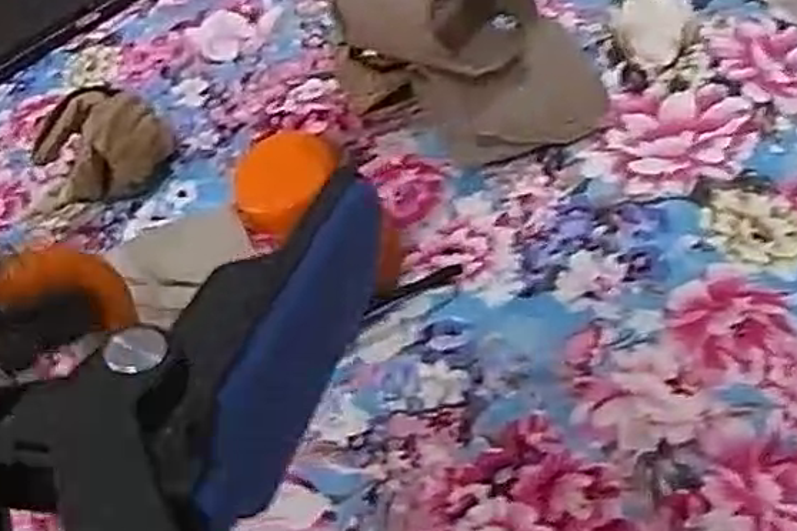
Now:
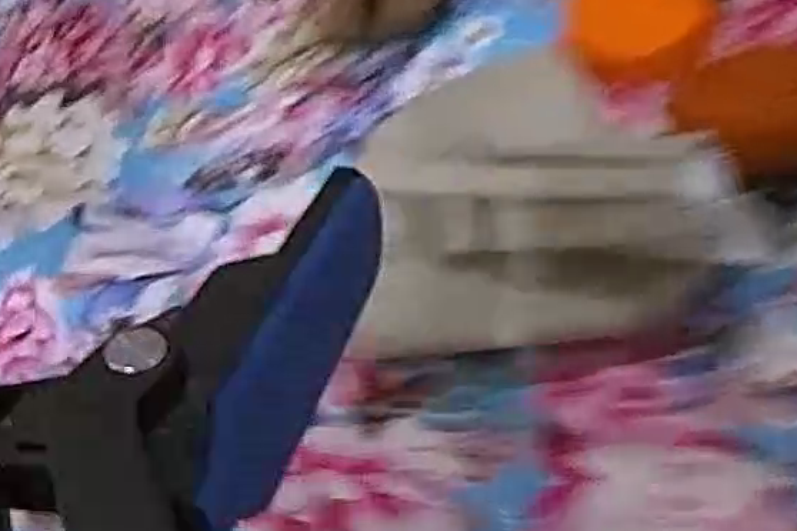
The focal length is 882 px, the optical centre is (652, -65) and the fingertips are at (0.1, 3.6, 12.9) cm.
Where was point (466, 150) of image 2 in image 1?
[148, 276]
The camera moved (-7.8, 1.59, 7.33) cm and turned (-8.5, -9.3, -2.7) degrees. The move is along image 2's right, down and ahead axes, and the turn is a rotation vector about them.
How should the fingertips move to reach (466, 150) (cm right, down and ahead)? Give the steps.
Match in image 1: (148, 276)
Lens distortion: too large to triangulate
Estimated depth: about 17.9 cm
Right of the camera: about -3.9 cm
Down from the camera: about 4.5 cm
From the fingertips = (right, down, depth) - fingertips = (-3.9, 4.5, 17.9) - (0.1, 3.6, 12.9) = (-4.0, 0.9, 5.0) cm
Between the fingers? no
